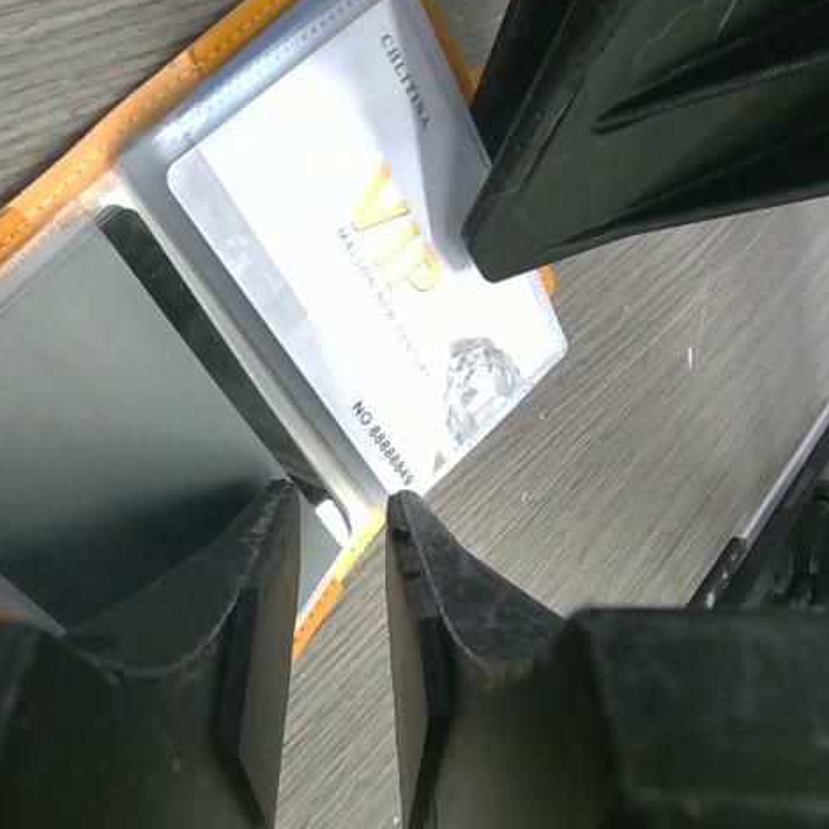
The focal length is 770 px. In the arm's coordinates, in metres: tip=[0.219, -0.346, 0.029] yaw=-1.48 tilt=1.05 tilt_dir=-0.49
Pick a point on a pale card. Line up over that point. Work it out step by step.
Pale card: pixel (379, 264)
Where the gripper would land: (316, 496)
Gap right in the picture ≈ 0.009 m
Gap up in the picture ≈ 0.046 m
Picture right, in the arm's axes = (cos(yaw), sin(yaw)) = (cos(-1.48), sin(-1.48)) = (0.091, -0.996)
Picture up, in the arm's axes = (-sin(yaw), cos(yaw)) = (0.996, 0.091)
Move = gap right · picture right + gap up · picture up = 0.009 · (0.091, -0.996) + 0.046 · (0.996, 0.091) = (0.047, -0.005) m
Goal = tip + move = (0.219, -0.346) + (0.047, -0.005) = (0.266, -0.351) m
Distance to move = √(0.047² + (-0.005)²) = 0.047 m
Already lined up (within 0.02 m)? 0.047 ≥ 0.02, so no
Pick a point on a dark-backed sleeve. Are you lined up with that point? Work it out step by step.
Dark-backed sleeve: pixel (27, 441)
Where the gripper would land: (316, 496)
Gap right in the picture ≈ -0.057 m
Gap up in the picture ≈ 0.015 m
Picture right, in the arm's axes = (cos(yaw), sin(yaw)) = (cos(-1.48), sin(-1.48)) = (0.091, -0.996)
Picture up, in the arm's axes = (-sin(yaw), cos(yaw)) = (0.996, 0.091)
Move = gap right · picture right + gap up · picture up = -0.057 · (0.091, -0.996) + 0.015 · (0.996, 0.091) = (0.010, 0.058) m
Goal = tip + move = (0.219, -0.346) + (0.010, 0.058) = (0.229, -0.288) m
Distance to move = √(0.010² + 0.058²) = 0.059 m
Lined up (within 0.02 m)? 0.059 ≥ 0.02, so no
